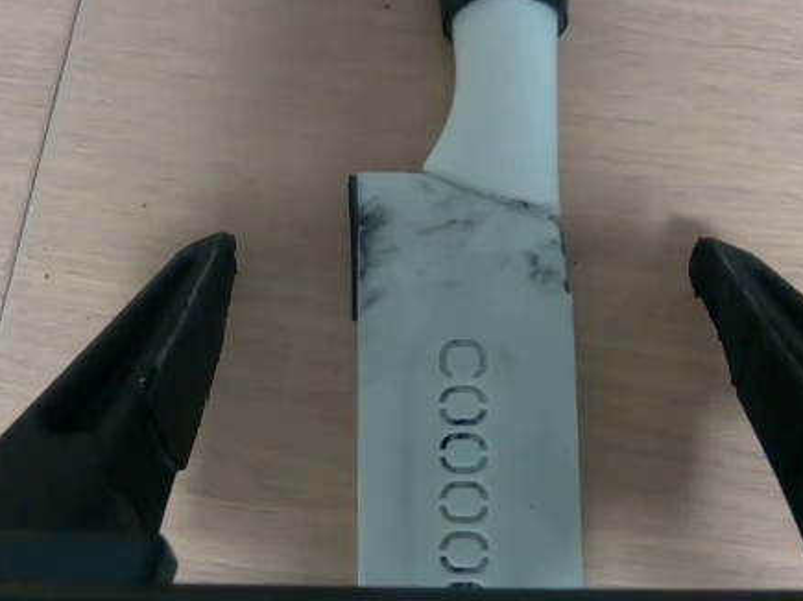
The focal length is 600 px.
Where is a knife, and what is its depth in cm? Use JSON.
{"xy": [469, 506], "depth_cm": 11.0}
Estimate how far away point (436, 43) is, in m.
0.151
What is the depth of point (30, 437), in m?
0.072
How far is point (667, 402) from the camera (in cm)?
13.3
